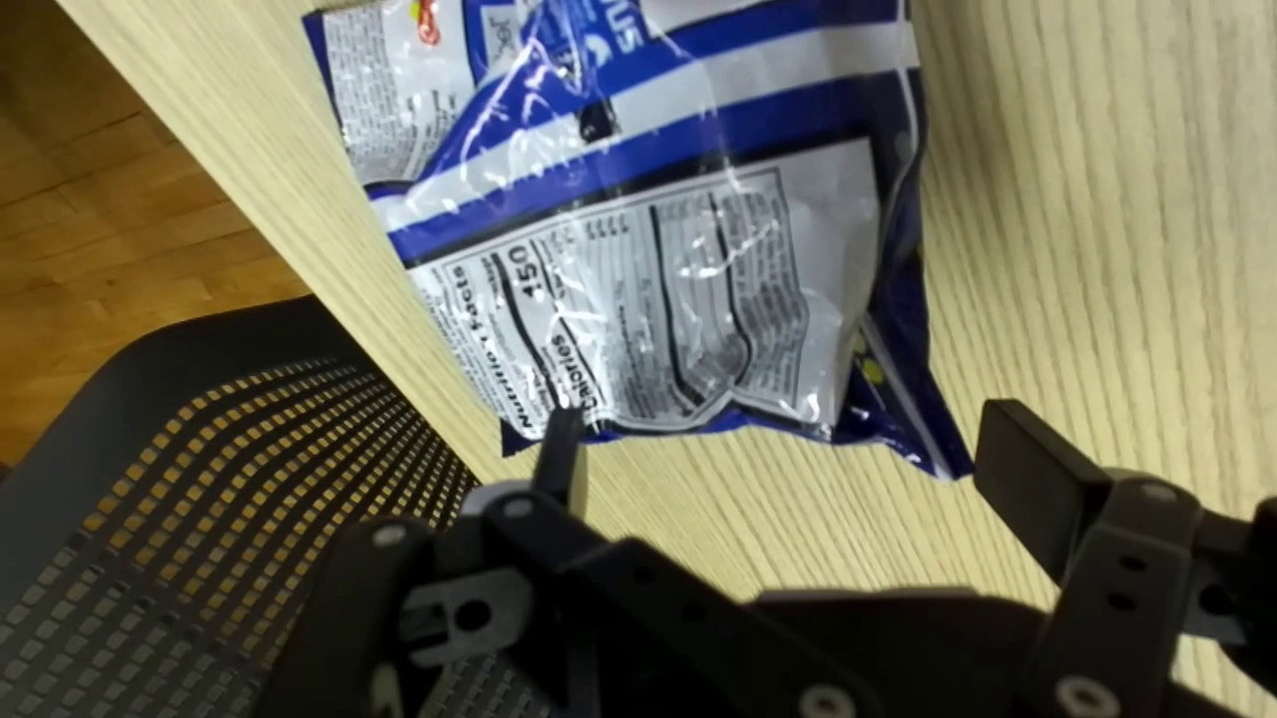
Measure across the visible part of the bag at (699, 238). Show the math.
True size ≈ 12.1 cm
Opposite edges: (391, 238), (920, 238)
Size in the image = 920 - 391 = 529 px
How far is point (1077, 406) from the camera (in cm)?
20.1
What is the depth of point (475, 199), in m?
0.160
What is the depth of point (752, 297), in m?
0.129
